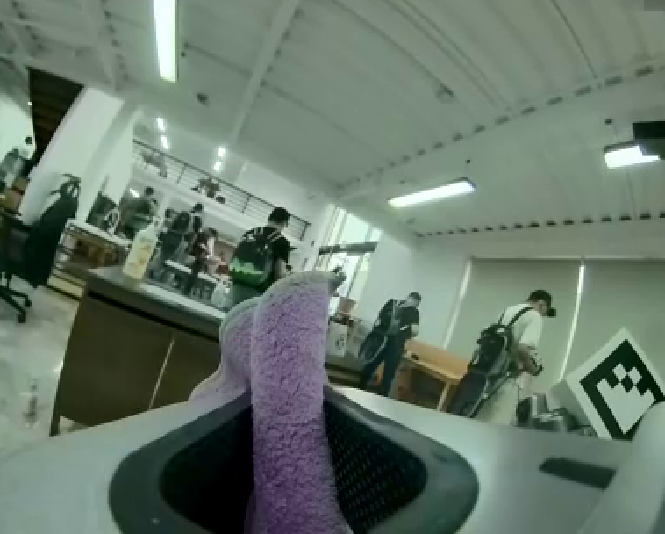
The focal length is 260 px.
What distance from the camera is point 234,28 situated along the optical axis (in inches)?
67.44

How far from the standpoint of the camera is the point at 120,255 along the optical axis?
280.3 centimetres

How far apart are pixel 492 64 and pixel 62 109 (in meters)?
5.911

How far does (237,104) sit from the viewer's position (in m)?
2.818

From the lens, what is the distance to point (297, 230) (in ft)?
16.146

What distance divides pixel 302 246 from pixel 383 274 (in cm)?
178.7

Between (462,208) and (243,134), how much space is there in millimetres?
3330

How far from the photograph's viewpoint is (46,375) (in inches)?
35.44

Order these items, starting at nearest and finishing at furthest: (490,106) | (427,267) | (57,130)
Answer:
(490,106)
(57,130)
(427,267)

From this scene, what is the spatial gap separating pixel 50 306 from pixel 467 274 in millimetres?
5505

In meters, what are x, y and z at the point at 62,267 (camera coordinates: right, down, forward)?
(-3.123, 0.041, 2.134)

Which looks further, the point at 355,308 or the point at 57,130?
the point at 355,308

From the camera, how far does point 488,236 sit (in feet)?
13.133

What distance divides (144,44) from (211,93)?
99.6 centimetres

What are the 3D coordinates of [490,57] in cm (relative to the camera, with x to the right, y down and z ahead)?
(116.5, -142.3, 146.0)

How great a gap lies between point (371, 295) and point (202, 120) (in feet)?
14.761

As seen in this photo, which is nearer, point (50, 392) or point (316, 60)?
point (50, 392)

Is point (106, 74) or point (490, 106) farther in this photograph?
point (106, 74)

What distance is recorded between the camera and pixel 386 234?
4.820 metres

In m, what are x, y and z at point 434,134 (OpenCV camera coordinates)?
(1.050, -1.302, 2.467)

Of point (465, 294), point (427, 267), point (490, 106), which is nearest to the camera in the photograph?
point (490, 106)

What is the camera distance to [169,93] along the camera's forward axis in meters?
2.792

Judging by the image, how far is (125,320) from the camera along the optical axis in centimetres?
80.4
